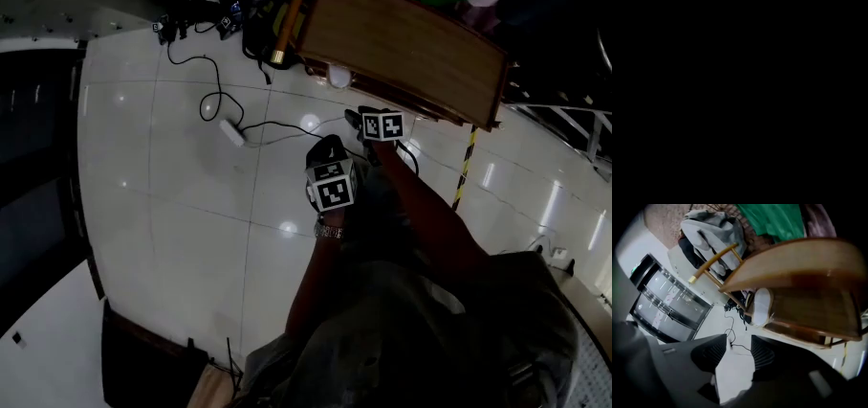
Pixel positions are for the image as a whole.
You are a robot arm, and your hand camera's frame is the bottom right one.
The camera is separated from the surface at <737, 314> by 111.6 cm.
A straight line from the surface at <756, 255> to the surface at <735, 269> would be 16.4 cm long.
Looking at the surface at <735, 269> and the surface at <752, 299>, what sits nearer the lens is the surface at <735, 269>.
